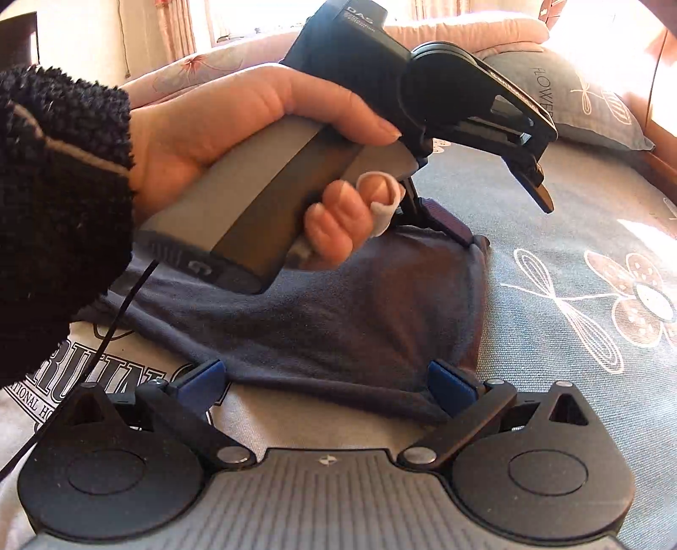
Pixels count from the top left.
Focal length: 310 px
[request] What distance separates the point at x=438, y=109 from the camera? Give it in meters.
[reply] Around 0.13 meters
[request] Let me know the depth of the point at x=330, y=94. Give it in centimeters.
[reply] Around 11 centimeters
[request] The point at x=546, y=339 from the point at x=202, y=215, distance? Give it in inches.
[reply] Around 7 inches
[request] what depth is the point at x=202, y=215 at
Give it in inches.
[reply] Around 4 inches
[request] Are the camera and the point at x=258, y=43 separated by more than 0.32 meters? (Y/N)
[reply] Y
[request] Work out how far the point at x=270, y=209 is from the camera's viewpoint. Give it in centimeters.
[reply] Around 10 centimeters
